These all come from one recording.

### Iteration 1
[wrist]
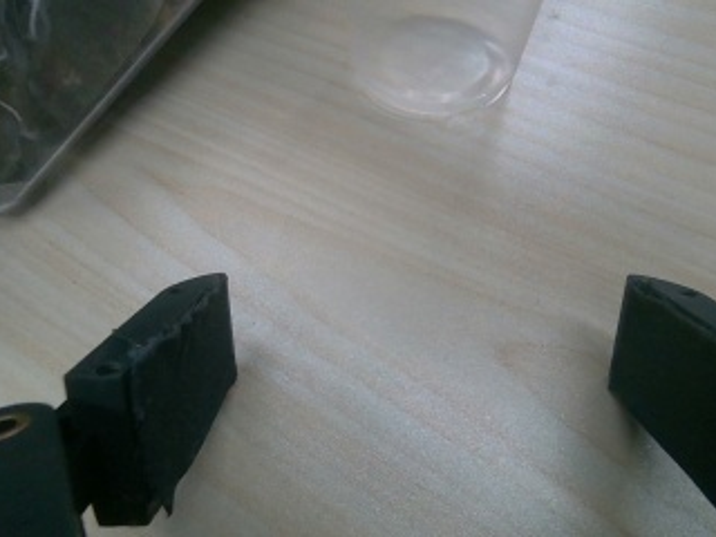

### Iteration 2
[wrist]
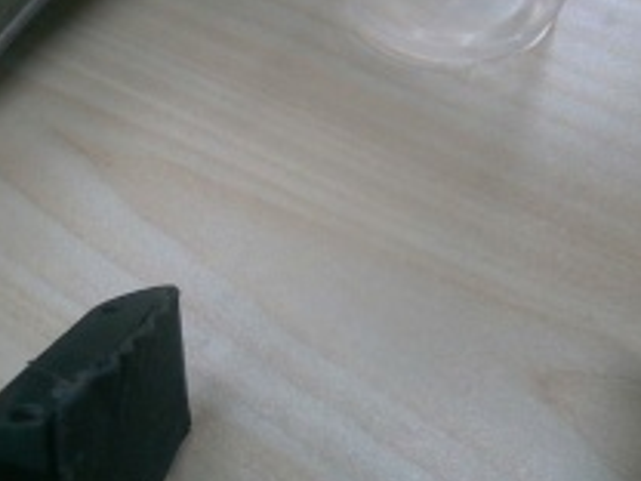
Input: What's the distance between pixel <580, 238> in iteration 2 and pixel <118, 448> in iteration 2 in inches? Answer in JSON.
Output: {"value_in": 3.3}
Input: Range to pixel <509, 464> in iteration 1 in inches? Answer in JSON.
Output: {"value_in": 3.6}
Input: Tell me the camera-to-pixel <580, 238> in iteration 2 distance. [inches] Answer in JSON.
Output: {"value_in": 4.6}
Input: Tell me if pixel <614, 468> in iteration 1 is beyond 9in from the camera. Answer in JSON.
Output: {"value": false}
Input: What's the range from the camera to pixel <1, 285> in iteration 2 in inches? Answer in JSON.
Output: {"value_in": 4.6}
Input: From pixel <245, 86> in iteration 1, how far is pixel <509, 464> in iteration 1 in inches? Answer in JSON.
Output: {"value_in": 4.8}
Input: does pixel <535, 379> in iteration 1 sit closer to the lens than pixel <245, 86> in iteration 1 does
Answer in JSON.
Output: {"value": true}
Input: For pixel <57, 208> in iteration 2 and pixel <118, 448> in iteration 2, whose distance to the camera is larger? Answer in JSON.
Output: {"value": "pixel <57, 208> in iteration 2"}
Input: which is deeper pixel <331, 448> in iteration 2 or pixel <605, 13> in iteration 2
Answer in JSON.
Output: {"value": "pixel <605, 13> in iteration 2"}
